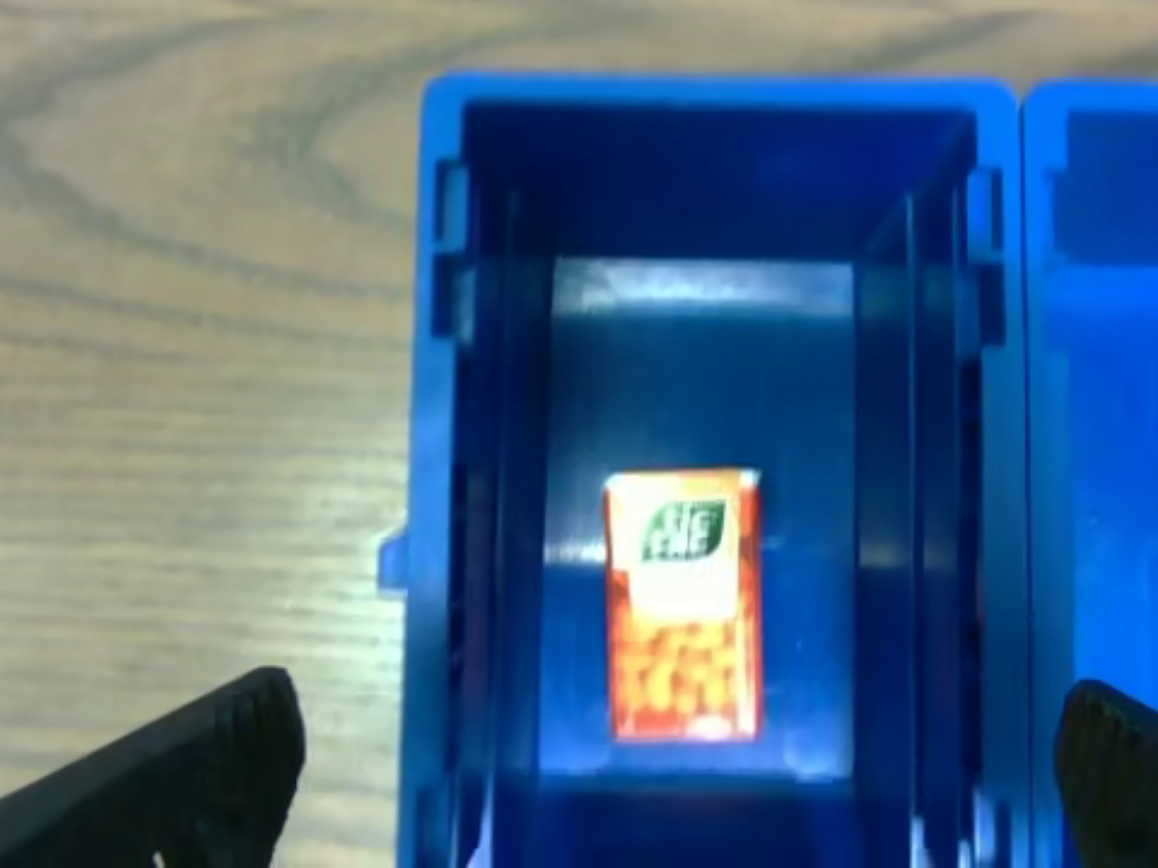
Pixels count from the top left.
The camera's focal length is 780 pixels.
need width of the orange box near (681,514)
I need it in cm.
3.0 centimetres.
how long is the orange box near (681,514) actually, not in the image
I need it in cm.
5.4 centimetres.
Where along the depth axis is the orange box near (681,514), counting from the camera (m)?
0.160 metres.
